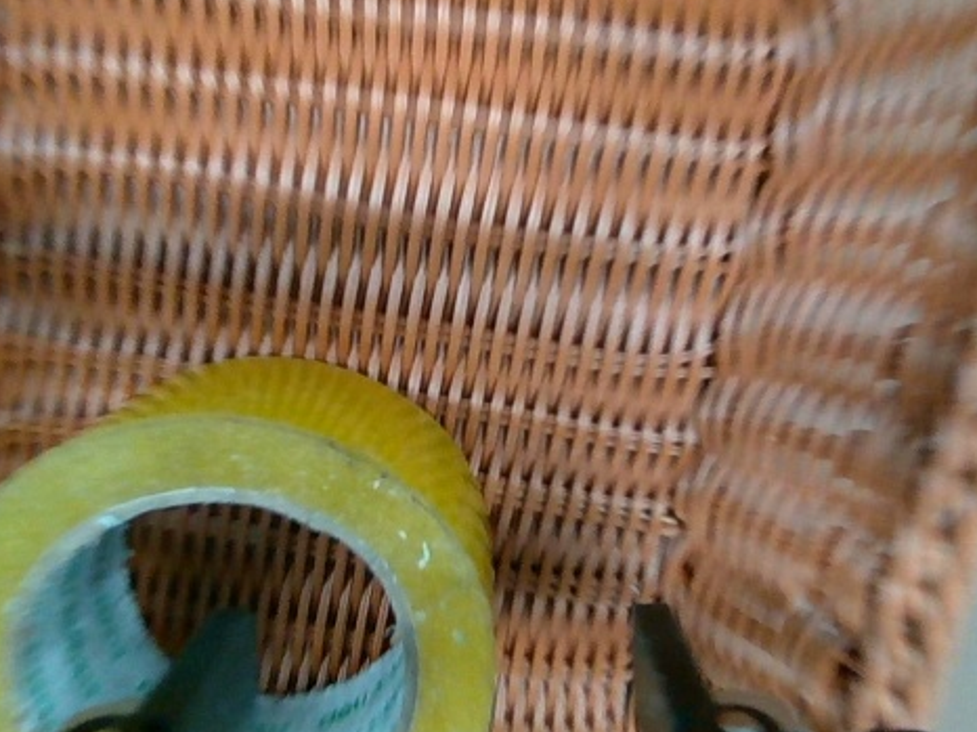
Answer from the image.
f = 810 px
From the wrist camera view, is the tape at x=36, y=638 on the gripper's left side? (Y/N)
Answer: Y
